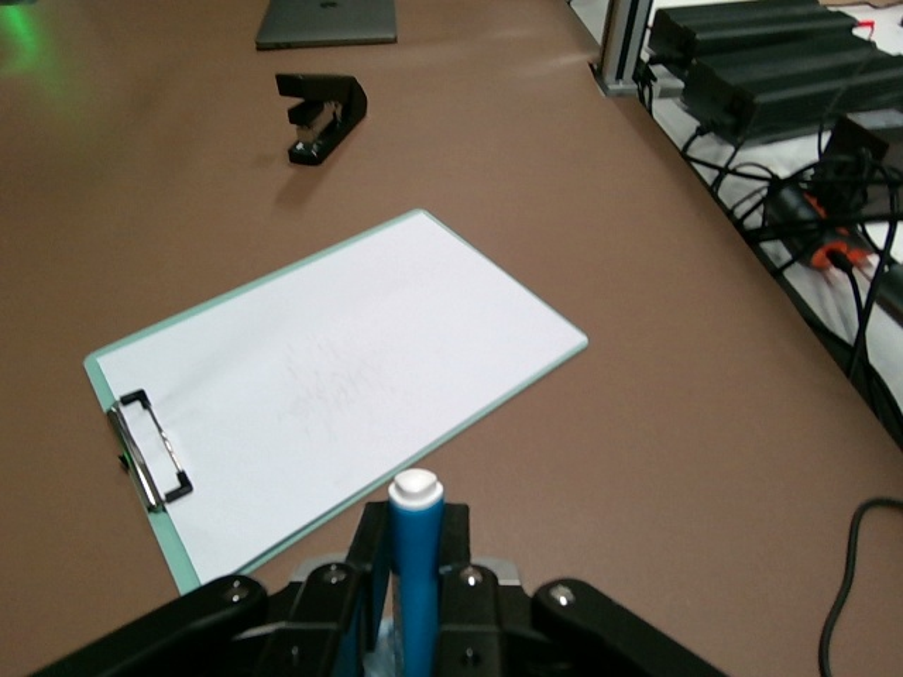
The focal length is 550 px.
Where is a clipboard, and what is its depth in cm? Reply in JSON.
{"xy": [287, 394], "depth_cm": 37.7}
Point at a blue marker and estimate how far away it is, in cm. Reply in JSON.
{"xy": [415, 492], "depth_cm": 15.0}
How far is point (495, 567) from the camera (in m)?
0.149
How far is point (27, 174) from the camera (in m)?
0.575
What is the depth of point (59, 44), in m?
0.824
